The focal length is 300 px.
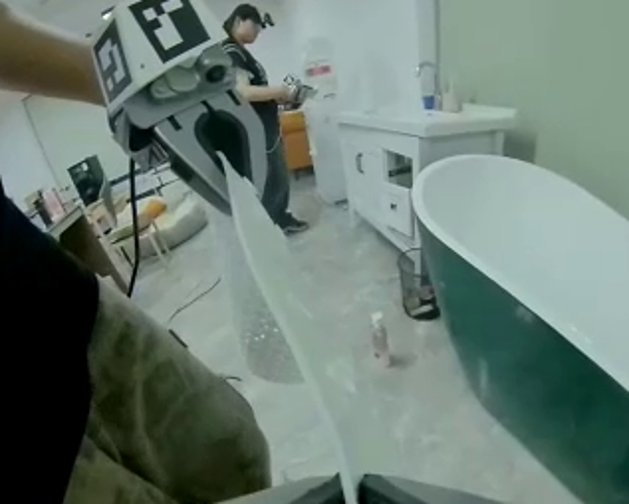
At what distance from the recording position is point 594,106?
91.2cm

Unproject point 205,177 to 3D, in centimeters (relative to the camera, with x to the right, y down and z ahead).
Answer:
(-9.1, -6.4, 25.7)

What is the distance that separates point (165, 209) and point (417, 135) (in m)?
2.836

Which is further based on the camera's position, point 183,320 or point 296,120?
point 296,120

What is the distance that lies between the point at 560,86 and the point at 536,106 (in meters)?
0.160

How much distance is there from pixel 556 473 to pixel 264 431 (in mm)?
1049

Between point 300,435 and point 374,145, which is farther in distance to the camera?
point 374,145

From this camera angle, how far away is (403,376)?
1087 millimetres

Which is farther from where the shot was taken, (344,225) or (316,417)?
(344,225)

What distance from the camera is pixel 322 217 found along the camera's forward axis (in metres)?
2.606

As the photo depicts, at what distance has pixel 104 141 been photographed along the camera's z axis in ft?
14.308

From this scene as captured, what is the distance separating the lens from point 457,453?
2.488 ft

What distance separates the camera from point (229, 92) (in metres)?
0.282

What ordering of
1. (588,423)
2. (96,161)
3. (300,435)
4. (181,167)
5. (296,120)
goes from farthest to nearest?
(96,161) > (296,120) > (300,435) > (588,423) > (181,167)

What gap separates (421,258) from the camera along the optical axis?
1372mm

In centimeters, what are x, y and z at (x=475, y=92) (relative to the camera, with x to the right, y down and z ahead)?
(82.7, -91.2, 148.4)

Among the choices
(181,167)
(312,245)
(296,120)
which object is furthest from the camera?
(296,120)

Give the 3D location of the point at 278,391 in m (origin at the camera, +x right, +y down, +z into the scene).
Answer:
(-0.162, 0.573, 1.162)

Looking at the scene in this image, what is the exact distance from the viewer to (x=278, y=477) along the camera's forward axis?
84.0cm

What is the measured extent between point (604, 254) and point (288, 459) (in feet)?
4.471

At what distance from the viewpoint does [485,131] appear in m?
1.230

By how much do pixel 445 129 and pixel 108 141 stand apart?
199.87 inches

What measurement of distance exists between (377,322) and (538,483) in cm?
79.1
